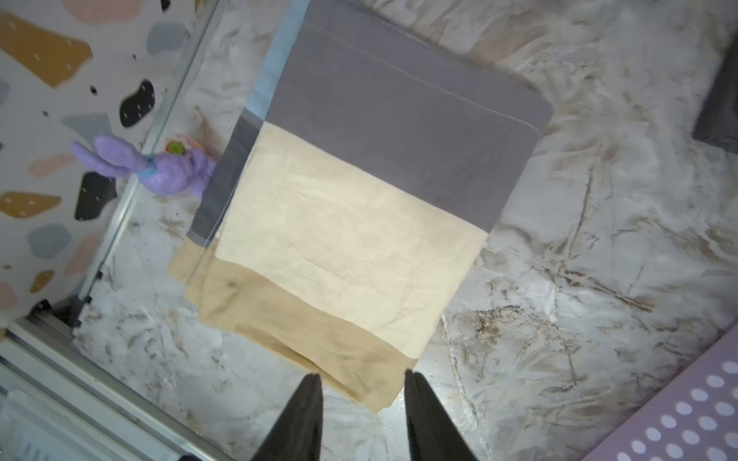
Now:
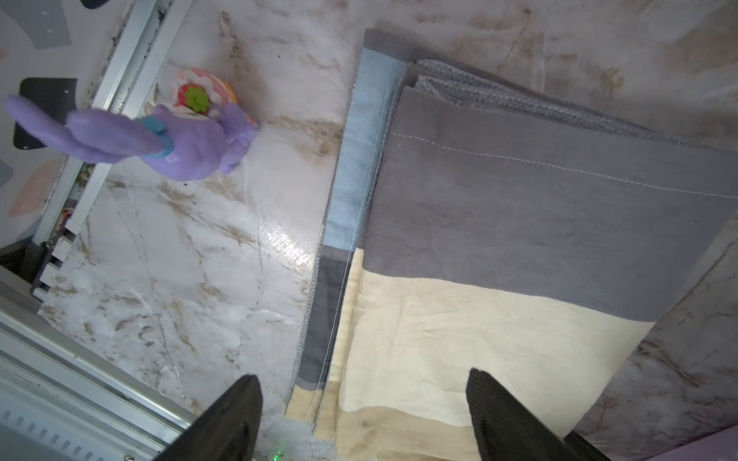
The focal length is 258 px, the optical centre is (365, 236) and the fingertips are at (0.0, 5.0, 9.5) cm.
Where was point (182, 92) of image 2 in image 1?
[167, 145]
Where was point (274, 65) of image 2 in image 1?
[226, 126]
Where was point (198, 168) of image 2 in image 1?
[173, 182]
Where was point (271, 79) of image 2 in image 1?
[225, 134]
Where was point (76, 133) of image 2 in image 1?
[99, 150]
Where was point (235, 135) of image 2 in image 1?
[201, 166]
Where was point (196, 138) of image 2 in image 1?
[171, 163]
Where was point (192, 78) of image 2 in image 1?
[173, 138]
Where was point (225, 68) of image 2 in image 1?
[198, 135]
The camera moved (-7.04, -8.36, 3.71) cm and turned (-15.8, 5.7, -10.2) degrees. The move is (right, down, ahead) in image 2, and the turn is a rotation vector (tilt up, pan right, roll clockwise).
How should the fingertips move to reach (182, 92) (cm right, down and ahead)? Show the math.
Match in image 1: (167, 145)
Lens distortion: small
Without the rotation = (167, 145) rotated by (15.8, -5.7, 10.2) degrees = (111, -10)
Parallax in y = -10 - 92 = -102 px
Pixels from centre = -10 - 236 = -246 px
Depth = (focal length · move down - pixels from centre · move ahead) / parallax = (258 · (-8.36) - (-246) · 3.71) / (-102) = (-2156.88 - (-912.66)) / (-102) = -1244.22 / (-102) = 12.2 cm
Right of the camera ≈ -8.6 cm
Down from the camera ≈ -6.3 cm
From the fingertips = (right, down, depth) - fingertips = (-8.6, -6.3, 12.2) - (0.0, 5.0, 9.5) = (-8.6, -11.3, 2.7) cm
Is that point where the fingertips would close? no
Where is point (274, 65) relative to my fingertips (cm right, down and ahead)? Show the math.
Match in image 1: (226, 126)
Lens distortion: small
Without the rotation = (226, 126) rotated by (15.8, -5.7, 10.2) degrees = (193, -18)
Parallax in y = -18 - 65 = -83 px
Pixels from centre = -18 - 236 = -254 px
Depth = (focal length · move down - pixels from centre · move ahead) / parallax = (258 · (-8.36) - (-254) · 3.71) / (-83) = (-2156.88 - (-942.34)) / (-83) = -1214.54 / (-83) = 14.6 cm
Right of the camera ≈ -5.2 cm
Down from the camera ≈ -9.0 cm
From the fingertips = (right, down, depth) - fingertips = (-5.2, -9.0, 14.6) - (0.0, 5.0, 9.5) = (-5.2, -14.0, 5.1) cm
Is that point where the fingertips would close? no
